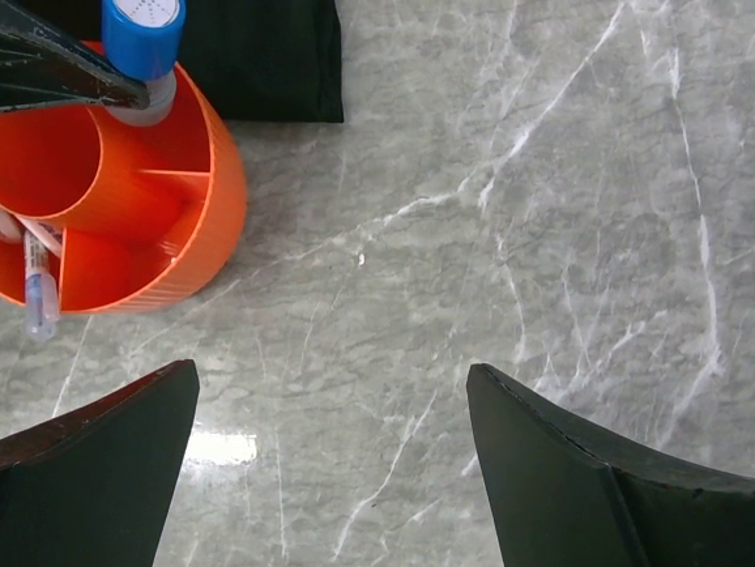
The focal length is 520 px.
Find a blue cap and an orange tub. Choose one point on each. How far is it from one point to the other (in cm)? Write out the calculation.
Blue cap: at (141, 29), depth: about 17.6 cm
Orange tub: at (135, 255), depth: about 32.4 cm
Offset in the image plane: about 8.8 cm
Depth offset = 32.4 - 17.6 = 14.8 cm
Distance = sqrt(offset in the image plane^2 + depth offset^2) = sqrt(8.8^2 + 14.8^2) = 17.2 cm
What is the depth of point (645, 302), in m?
0.331
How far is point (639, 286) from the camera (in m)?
0.331
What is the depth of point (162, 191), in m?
0.283
